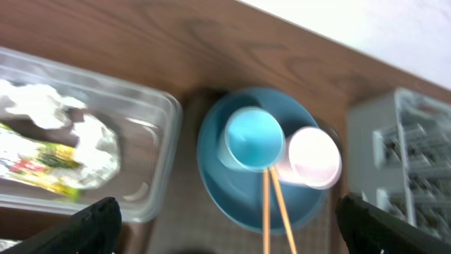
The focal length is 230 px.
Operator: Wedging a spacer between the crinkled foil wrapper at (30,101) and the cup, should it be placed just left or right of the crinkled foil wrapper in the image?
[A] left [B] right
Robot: B
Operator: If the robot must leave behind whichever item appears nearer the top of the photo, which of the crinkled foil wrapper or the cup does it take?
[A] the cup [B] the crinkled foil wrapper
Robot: A
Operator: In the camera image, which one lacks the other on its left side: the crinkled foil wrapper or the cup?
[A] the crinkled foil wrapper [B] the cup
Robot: A
